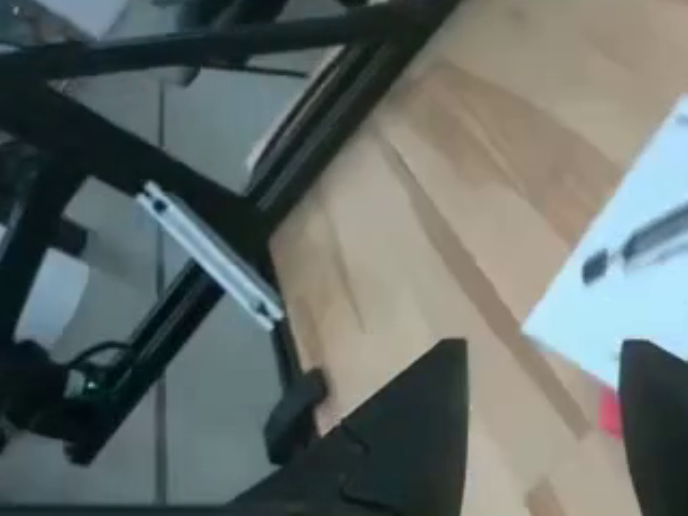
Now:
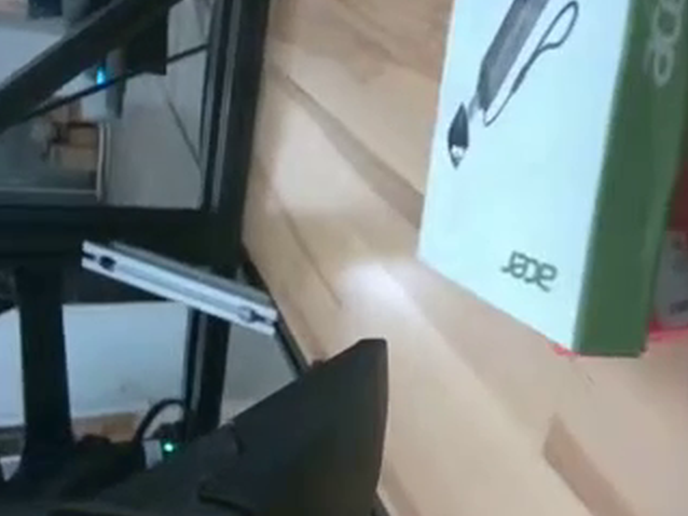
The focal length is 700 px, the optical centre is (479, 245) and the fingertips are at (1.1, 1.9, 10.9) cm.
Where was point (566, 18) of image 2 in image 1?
out of view
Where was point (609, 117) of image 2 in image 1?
out of view
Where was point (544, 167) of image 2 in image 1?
[666, 311]
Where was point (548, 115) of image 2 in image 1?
[679, 285]
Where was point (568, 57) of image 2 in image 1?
out of view
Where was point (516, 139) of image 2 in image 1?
[648, 288]
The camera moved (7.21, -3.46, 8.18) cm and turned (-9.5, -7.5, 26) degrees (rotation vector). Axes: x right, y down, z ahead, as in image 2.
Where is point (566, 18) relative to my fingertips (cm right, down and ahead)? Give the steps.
Same point in image 1: out of view, so can't triangulate
Estimated depth ≈ 13.2 cm
Right of the camera = (x - centre x) · depth / focal length = (566 - 479) · 13.2 / 700 = 1.6 cm
Down from the camera = (y - centre y) · depth / focal length = (18 - 245) · 13.2 / 700 = -4.3 cm
Offset = (right, down, depth) - fingertips = (1.6, -4.3, 13.2) - (1.1, 1.9, 10.9) = (0.5, -6.2, 2.3) cm
Between the fingers? no
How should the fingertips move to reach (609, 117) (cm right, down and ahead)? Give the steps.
Same point in image 1: out of view, so can't triangulate
Estimated depth ≈ 11.9 cm
Right of the camera = (x - centre x) · depth / focal length = (609 - 479) · 11.9 / 700 = 2.2 cm
Down from the camera = (y - centre y) · depth / focal length = (117 - 245) · 11.9 / 700 = -2.2 cm
Offset = (right, down, depth) - fingertips = (2.2, -2.2, 11.9) - (1.1, 1.9, 10.9) = (1.1, -4.1, 1.0) cm
Between the fingers? no
